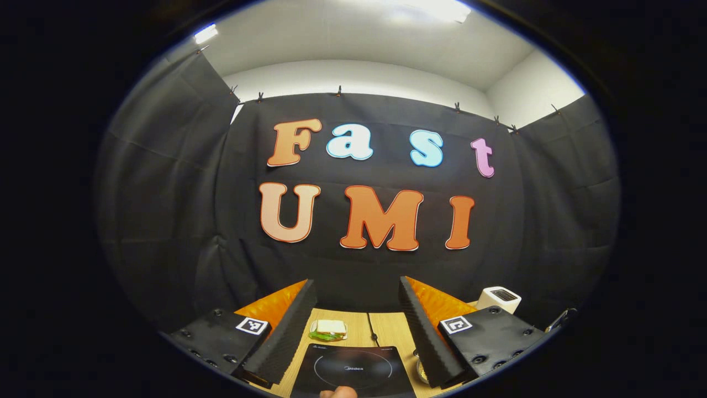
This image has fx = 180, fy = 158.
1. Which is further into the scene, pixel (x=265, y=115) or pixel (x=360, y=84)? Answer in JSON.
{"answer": "pixel (x=360, y=84)"}
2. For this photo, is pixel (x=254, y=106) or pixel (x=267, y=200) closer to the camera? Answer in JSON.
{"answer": "pixel (x=267, y=200)"}
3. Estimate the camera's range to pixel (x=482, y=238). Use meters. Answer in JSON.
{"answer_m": 0.735}
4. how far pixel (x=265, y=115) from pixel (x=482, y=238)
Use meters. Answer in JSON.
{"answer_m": 1.565}
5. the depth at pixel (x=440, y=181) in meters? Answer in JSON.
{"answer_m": 0.800}
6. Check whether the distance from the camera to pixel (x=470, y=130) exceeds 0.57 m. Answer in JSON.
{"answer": true}
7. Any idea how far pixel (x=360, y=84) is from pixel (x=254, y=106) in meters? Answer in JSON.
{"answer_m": 0.935}
